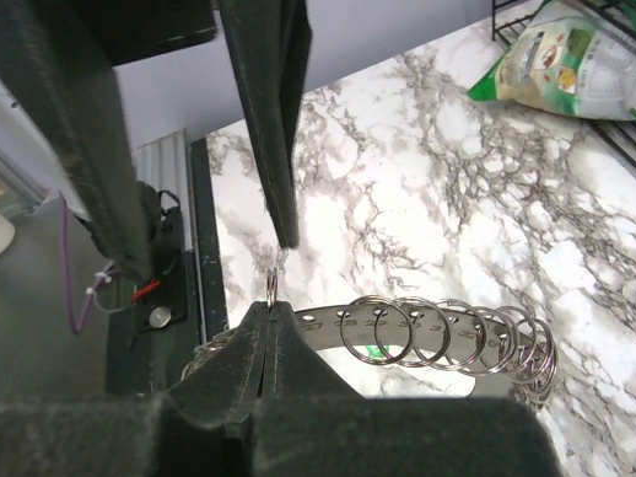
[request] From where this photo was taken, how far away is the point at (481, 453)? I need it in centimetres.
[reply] It's roughly 3.2 centimetres from the lens.
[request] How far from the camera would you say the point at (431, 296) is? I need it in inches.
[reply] Estimated at 20.2 inches.
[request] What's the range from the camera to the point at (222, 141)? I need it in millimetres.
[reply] The depth is 788 millimetres.
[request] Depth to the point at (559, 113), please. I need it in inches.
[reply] 24.1 inches, roughly.
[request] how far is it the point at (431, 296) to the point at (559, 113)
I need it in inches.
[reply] I get 11.7 inches.
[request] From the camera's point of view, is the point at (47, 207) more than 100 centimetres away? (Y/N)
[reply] N.
